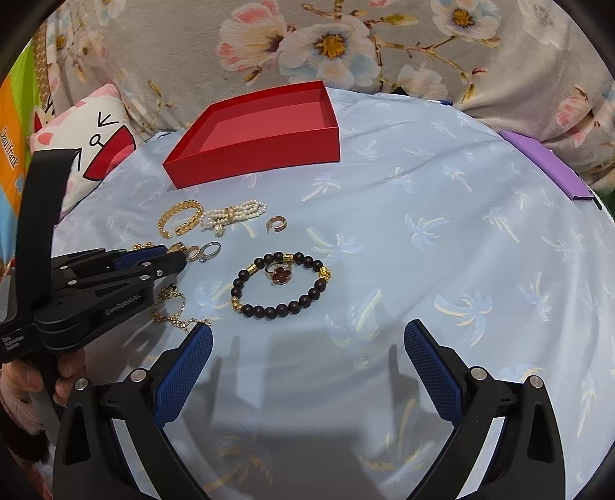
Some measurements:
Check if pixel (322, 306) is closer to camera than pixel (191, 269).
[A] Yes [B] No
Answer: [A] Yes
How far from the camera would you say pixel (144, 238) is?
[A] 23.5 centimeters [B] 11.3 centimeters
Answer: [A] 23.5 centimeters
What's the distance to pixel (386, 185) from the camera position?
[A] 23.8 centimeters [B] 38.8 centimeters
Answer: [A] 23.8 centimeters
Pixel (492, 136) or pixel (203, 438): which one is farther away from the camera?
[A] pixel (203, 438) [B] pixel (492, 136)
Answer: [B] pixel (492, 136)
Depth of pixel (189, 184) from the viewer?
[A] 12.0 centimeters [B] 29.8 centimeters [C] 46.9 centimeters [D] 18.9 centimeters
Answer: [B] 29.8 centimeters
